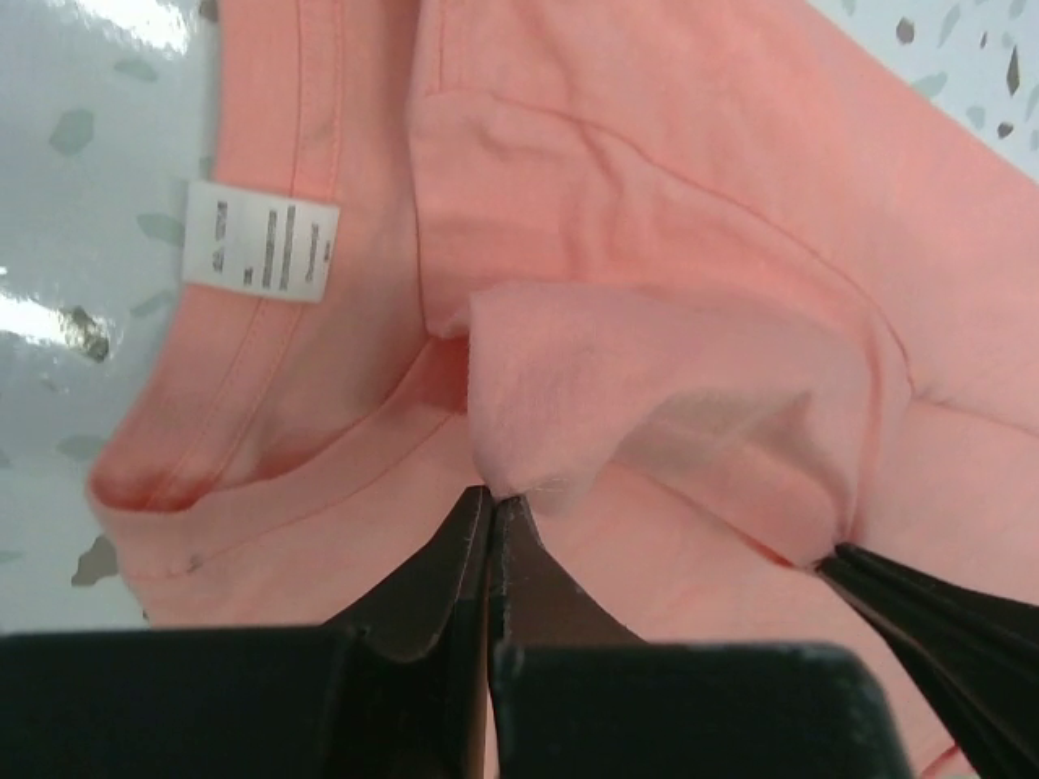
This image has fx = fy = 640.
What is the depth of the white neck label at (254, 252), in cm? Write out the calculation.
Real size: about 2.6 cm
Endpoints: (247, 294), (265, 194)
Size in the image = sqrt((265 - 247)^2 + (294 - 194)^2) = 102 px
Depth = focal length * real size / size in the image = 640 * 2.6 / 102 = 16.3 cm
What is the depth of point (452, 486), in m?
0.207
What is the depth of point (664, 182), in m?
0.205
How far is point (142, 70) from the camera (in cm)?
14.2
